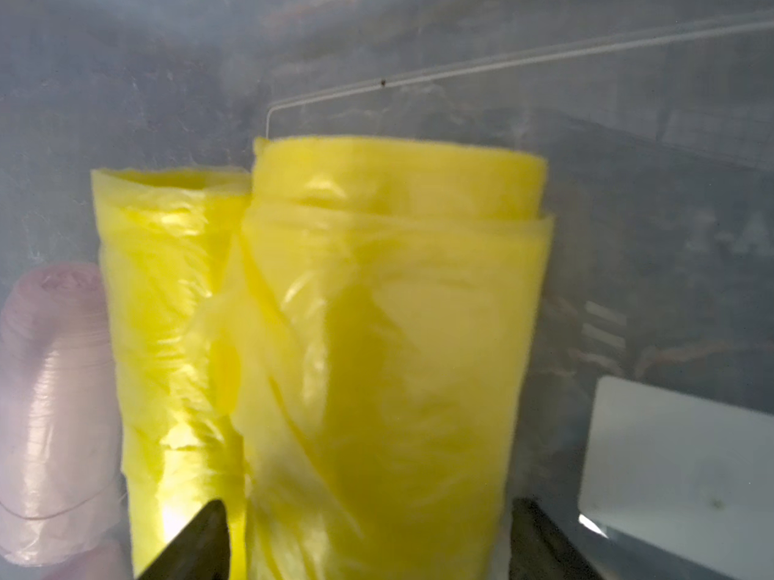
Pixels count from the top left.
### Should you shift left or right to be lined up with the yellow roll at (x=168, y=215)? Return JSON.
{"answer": "left"}

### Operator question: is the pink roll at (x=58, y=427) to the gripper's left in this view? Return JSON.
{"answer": true}

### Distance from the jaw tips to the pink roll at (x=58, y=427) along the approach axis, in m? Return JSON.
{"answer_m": 0.068}

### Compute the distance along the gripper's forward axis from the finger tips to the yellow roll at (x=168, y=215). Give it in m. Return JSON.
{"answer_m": 0.017}

